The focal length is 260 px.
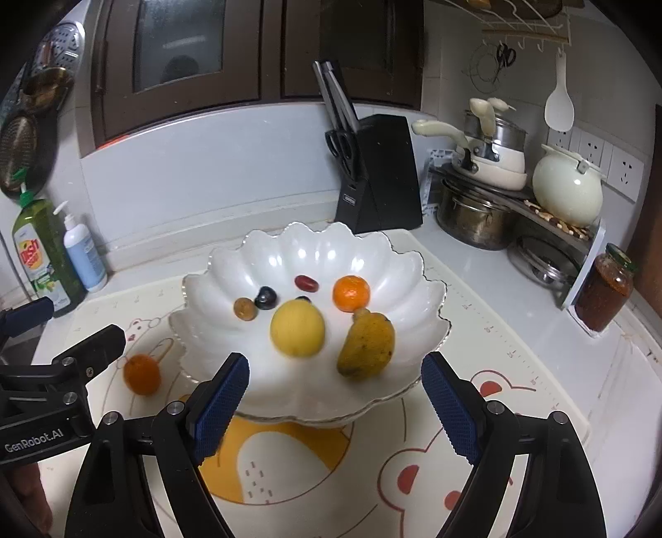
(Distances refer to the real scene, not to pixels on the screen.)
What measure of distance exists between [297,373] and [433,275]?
0.868ft

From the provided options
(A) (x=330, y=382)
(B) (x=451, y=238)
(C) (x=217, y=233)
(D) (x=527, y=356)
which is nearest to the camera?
(A) (x=330, y=382)

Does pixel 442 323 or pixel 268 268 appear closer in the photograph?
pixel 442 323

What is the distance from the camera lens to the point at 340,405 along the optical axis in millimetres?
209

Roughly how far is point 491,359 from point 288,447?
0.816 ft

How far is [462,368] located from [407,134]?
372mm

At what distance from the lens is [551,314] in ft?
1.04

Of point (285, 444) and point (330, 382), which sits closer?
point (285, 444)

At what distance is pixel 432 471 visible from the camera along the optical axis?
16.6cm

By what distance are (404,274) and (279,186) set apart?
307mm

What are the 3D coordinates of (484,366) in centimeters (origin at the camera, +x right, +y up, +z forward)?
(17.6, -9.6, 25.2)

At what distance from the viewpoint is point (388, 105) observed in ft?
1.64

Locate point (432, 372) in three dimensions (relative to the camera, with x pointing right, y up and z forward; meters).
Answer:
(0.042, -0.037, 0.098)

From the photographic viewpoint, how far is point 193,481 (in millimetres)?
42

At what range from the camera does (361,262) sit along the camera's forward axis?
0.34 m

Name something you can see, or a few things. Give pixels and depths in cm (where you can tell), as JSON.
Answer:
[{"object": "jar", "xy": [606, 290]}, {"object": "white kettle", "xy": [567, 190]}, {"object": "white scalloped bowl", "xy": [315, 253], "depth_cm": 35.7}, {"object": "yellow lemon", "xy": [297, 328], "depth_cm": 23.0}, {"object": "black knife block", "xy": [379, 174], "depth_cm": 39.9}, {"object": "mango", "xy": [366, 346], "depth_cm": 22.9}]

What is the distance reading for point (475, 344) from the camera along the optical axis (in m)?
0.28

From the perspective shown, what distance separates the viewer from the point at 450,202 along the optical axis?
473 millimetres
